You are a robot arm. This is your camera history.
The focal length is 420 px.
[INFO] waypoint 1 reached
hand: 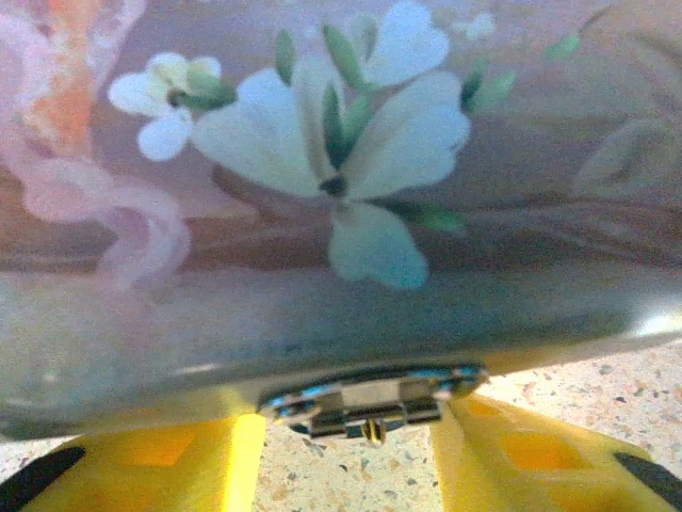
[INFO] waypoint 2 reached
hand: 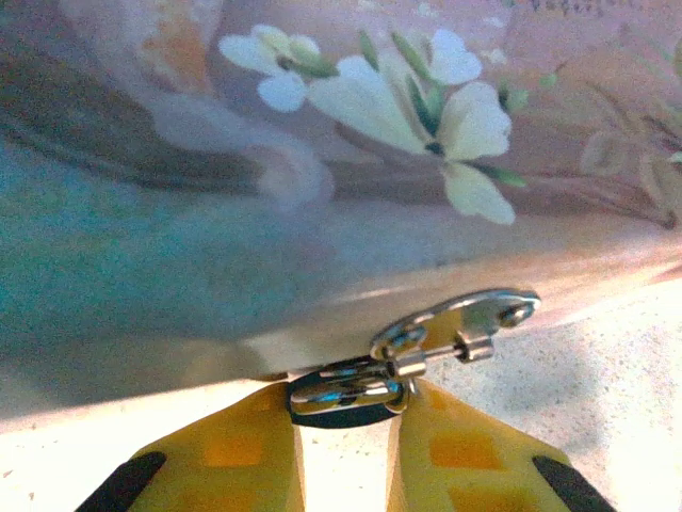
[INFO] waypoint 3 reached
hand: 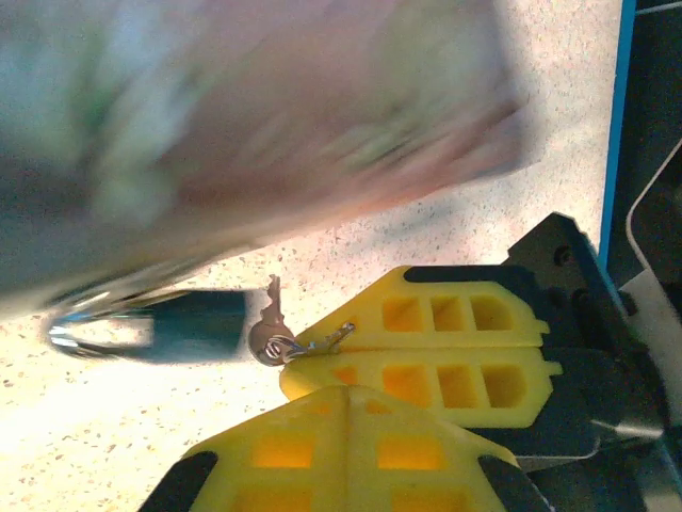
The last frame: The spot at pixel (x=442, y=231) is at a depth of 328 mm.
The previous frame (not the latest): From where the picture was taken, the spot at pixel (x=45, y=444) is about 172 mm away.
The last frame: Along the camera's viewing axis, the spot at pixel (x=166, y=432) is 212 mm out.
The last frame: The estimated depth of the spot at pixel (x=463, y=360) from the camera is 102 mm.
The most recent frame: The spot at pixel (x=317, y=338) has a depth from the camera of 103 mm.
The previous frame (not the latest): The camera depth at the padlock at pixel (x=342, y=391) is 77 mm.
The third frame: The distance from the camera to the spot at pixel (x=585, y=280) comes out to 122 mm.
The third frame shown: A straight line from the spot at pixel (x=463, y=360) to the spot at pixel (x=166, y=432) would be 175 mm long.
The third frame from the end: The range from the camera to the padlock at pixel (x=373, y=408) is 63 mm.
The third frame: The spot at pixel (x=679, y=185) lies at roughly 91 mm from the camera.
